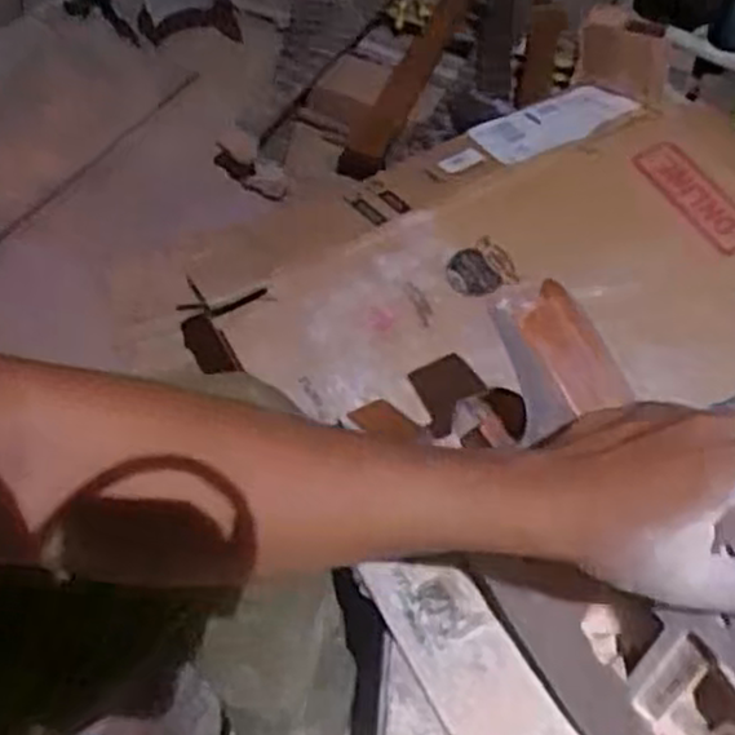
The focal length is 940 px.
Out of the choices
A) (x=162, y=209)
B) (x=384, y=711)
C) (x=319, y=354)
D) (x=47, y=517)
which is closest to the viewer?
(x=47, y=517)

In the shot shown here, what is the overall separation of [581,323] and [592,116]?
0.464 metres

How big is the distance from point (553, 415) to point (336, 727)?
0.399m

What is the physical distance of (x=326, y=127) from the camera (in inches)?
55.21

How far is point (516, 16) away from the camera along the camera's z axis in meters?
1.441

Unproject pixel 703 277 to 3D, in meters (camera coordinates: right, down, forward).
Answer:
(0.291, -0.079, 0.810)

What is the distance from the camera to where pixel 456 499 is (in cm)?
41.9

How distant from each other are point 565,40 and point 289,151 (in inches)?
17.96

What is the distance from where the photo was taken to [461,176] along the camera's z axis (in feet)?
2.936

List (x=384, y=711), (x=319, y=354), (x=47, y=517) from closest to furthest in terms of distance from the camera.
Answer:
(x=47, y=517) → (x=384, y=711) → (x=319, y=354)

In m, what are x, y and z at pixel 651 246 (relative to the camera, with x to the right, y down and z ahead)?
(0.253, -0.108, 0.832)

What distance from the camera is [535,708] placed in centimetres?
63.5

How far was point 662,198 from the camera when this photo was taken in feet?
2.780

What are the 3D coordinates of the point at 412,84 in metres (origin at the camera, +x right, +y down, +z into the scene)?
(0.073, -0.457, 1.500)

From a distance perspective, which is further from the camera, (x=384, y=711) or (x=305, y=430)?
(x=384, y=711)

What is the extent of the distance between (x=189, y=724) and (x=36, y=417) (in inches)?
30.49

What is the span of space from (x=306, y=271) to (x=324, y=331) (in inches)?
2.53

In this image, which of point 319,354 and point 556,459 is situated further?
point 319,354

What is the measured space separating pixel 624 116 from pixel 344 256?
12.06 inches

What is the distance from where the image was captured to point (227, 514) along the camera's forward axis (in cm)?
38.3

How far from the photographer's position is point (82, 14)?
146.0cm

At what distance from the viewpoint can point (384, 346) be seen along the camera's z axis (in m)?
0.796

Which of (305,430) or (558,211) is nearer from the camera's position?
(305,430)
